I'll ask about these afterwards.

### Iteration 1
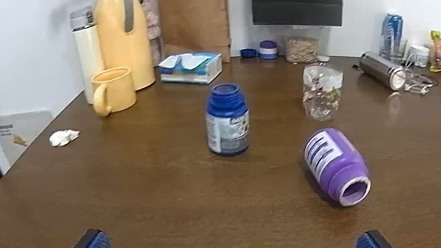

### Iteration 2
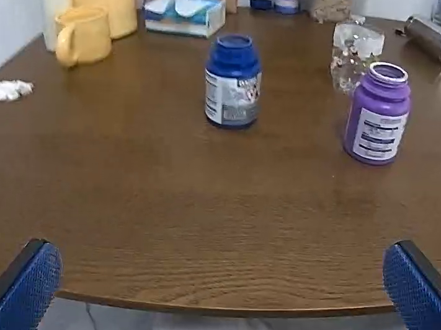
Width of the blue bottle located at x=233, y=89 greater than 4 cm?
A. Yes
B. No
A
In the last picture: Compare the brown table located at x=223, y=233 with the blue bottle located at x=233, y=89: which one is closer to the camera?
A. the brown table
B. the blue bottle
A
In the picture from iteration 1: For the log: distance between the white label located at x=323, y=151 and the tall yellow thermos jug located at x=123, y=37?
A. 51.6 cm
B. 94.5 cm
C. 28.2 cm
A
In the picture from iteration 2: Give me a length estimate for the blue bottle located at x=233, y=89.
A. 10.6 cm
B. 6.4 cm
A
